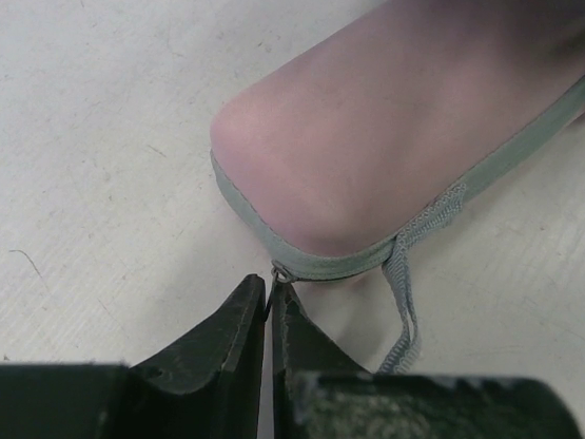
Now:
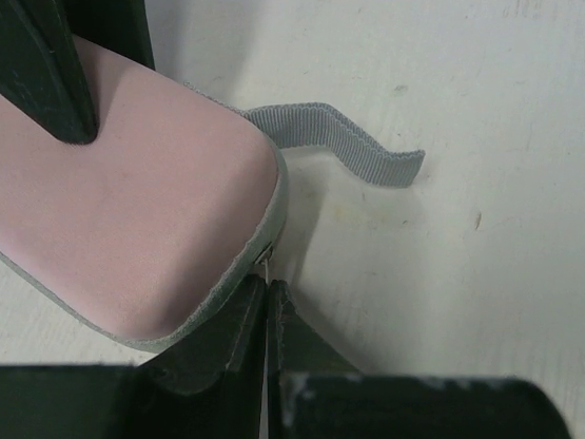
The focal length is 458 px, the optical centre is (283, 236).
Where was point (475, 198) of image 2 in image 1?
out of view
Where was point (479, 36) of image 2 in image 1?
out of view
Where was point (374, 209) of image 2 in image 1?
out of view
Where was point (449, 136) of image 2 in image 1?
out of view
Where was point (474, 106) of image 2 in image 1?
out of view
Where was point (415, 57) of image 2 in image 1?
out of view
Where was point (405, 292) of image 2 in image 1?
out of view
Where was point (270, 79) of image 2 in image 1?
hidden
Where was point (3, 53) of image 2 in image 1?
moved
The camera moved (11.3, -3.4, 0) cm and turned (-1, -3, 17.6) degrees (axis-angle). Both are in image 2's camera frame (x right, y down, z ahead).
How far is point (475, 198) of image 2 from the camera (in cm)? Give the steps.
In image 1: out of view, so can't triangulate
Depth ≈ 15.0 cm
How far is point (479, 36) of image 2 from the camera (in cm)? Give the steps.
In image 1: out of view, so can't triangulate
Depth ≈ 16.8 cm
